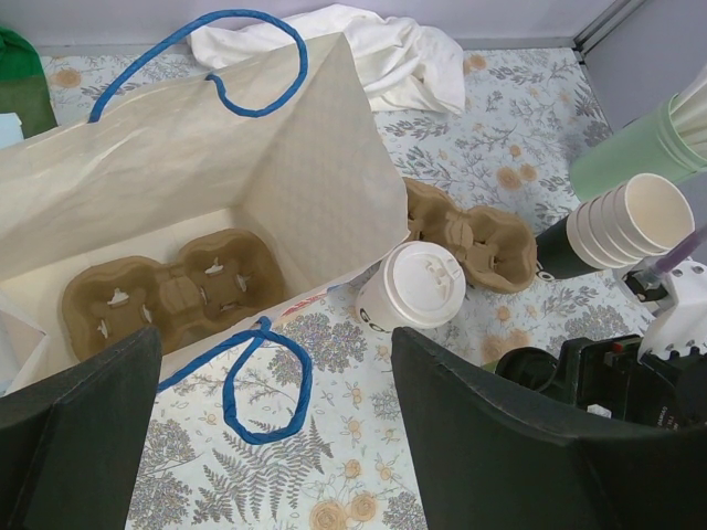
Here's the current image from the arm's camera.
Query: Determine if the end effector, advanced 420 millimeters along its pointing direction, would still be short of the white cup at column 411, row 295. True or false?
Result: false
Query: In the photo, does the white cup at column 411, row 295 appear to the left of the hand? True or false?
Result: false
